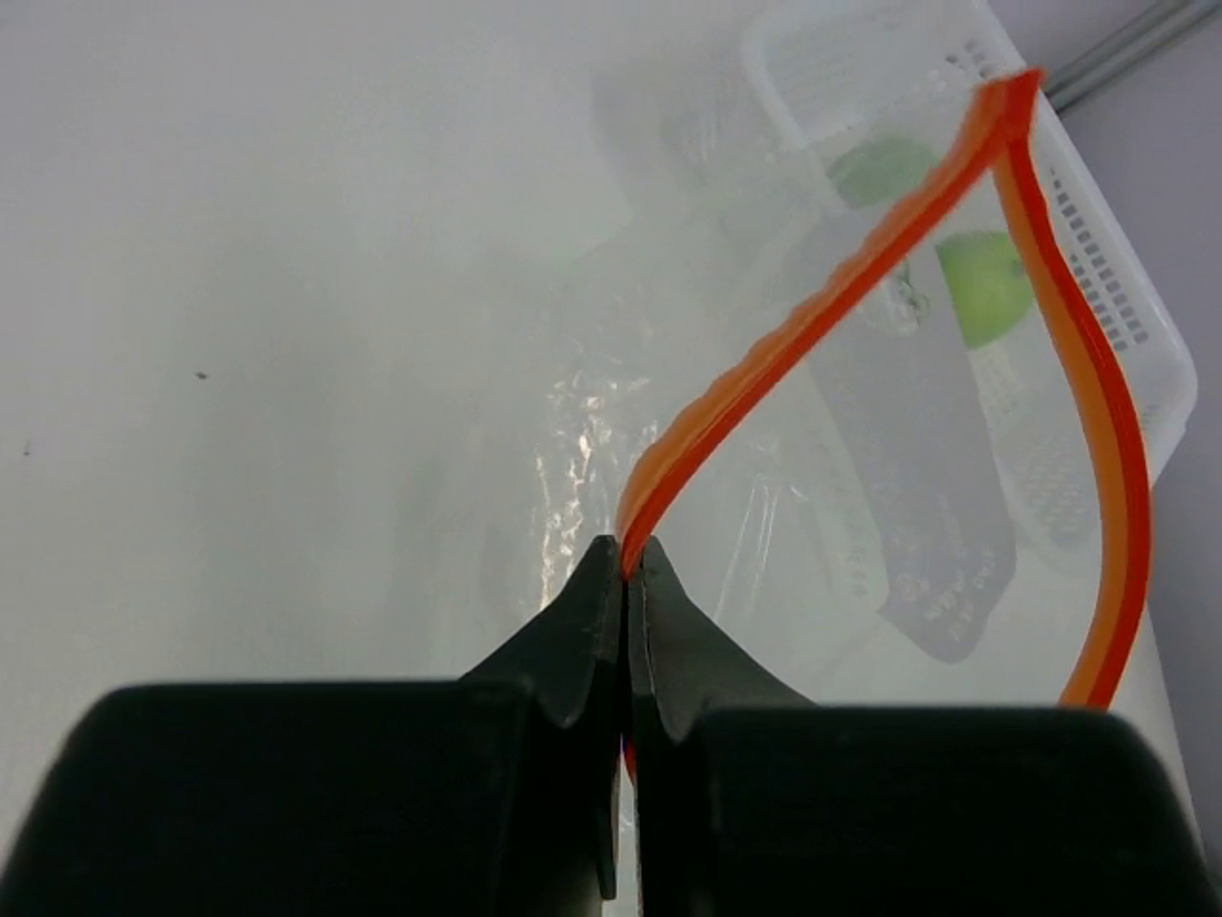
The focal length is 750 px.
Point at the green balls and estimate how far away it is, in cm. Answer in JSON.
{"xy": [984, 283], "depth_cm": 50.8}
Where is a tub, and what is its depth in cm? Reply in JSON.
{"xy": [1123, 258], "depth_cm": 51.9}
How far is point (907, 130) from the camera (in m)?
0.56
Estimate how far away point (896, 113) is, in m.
0.56
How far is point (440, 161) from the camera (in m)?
0.39
